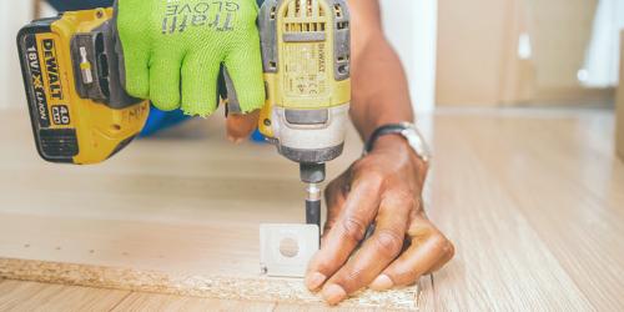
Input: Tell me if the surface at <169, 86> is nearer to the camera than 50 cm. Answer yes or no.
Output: no
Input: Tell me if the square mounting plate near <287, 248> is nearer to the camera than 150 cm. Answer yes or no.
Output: yes
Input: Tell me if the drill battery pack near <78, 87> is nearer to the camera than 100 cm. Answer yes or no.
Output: yes
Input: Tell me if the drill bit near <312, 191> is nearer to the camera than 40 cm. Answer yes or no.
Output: no
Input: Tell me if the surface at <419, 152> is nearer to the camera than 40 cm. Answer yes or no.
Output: no
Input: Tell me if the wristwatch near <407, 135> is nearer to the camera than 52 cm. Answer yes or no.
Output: no
